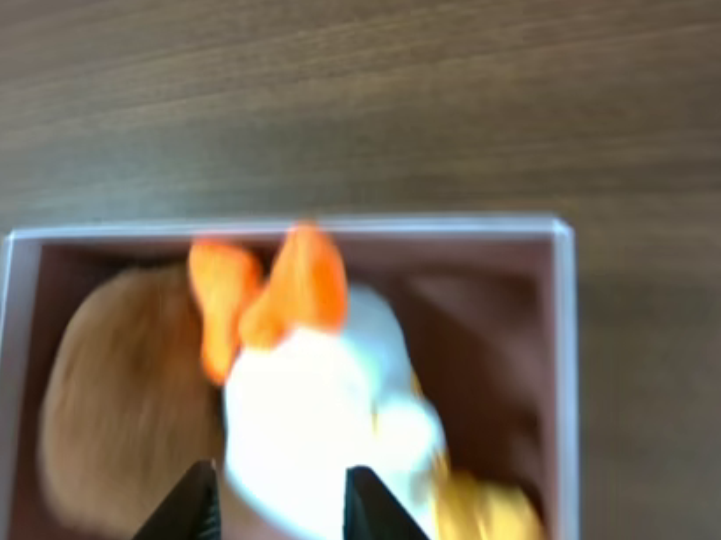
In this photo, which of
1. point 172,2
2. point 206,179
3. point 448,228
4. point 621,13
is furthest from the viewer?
point 172,2

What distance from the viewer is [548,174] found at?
0.825 feet

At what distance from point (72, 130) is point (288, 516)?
252mm

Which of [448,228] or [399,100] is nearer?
[448,228]

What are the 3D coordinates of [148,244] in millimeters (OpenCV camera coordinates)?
(-78, -9, 201)

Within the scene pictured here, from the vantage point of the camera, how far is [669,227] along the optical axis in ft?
0.779

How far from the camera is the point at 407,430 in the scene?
7.25 inches

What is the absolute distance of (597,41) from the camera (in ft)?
0.839

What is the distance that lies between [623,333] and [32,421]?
233 millimetres

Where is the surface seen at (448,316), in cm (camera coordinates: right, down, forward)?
(3.7, 2.0, 25.0)

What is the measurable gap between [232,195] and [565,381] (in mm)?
188

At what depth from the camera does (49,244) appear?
0.208 metres

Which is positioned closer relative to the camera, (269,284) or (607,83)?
(269,284)

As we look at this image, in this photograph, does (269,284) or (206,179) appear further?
(206,179)

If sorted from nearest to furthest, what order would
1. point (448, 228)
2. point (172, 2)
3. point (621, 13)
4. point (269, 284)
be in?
point (448, 228)
point (269, 284)
point (621, 13)
point (172, 2)

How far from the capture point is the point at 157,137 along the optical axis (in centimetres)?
30.1

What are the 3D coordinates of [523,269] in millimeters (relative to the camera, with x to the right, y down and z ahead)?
(67, 0, 246)

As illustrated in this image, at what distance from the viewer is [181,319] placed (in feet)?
0.657

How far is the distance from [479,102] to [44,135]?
24.8 cm

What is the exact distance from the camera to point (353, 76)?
0.280 m

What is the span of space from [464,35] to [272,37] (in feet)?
0.317

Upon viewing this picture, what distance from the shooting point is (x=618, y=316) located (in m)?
0.236

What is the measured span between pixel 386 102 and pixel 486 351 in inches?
4.86
